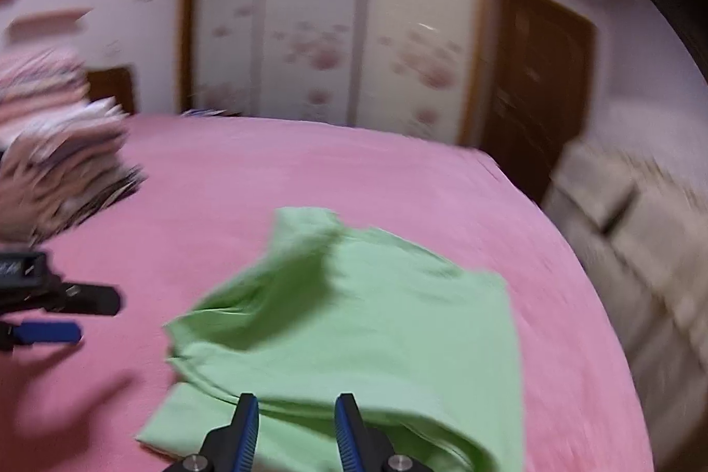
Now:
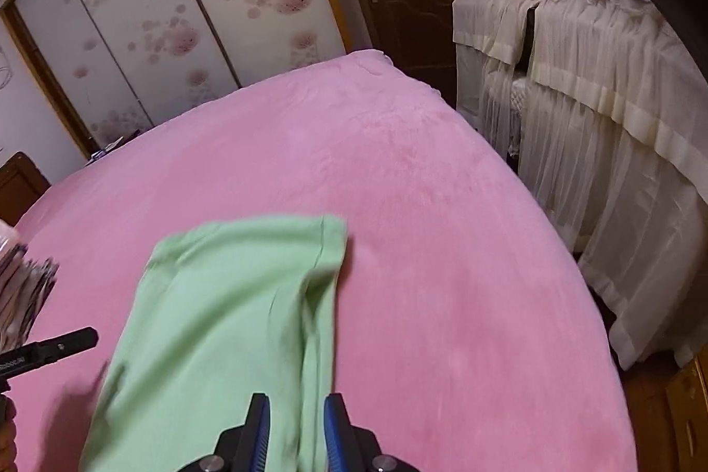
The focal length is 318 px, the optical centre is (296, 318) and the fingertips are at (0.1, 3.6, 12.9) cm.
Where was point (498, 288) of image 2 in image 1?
[603, 384]
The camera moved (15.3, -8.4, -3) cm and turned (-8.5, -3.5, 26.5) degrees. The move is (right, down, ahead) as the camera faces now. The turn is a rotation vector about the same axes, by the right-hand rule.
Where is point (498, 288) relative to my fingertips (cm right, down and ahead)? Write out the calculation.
In image 1: (603, 384)
Lens distortion: too large to triangulate
Depth ~ 20.3 cm
Right of the camera ~ 15.2 cm
Down from the camera ~ -2.3 cm
Offset = (right, down, depth) - fingertips = (15.2, -2.3, 20.3) - (0.1, 3.6, 12.9) = (15.1, -5.9, 7.4) cm
Would closing now pinch that exact spot? no
